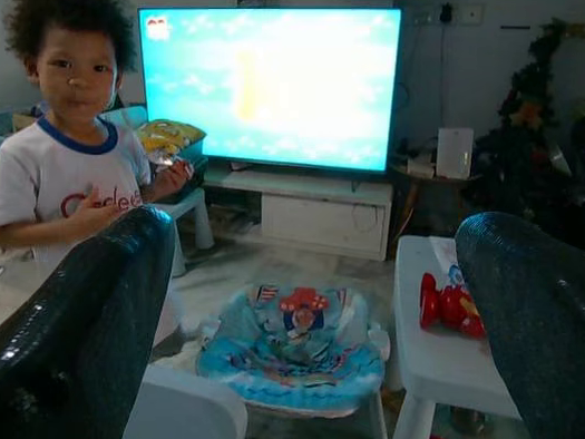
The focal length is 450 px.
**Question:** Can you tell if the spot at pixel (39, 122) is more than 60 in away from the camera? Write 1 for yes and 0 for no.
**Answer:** 0

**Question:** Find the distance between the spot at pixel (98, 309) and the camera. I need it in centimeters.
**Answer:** 6.5 cm.

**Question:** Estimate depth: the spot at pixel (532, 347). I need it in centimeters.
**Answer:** 7.8 cm.

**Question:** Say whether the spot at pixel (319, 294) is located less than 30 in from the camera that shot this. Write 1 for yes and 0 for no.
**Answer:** 0

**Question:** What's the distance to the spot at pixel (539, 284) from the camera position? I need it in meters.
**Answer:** 0.076 m.

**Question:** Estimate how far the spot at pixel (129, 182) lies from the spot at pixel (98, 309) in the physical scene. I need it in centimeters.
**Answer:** 83.8 cm.

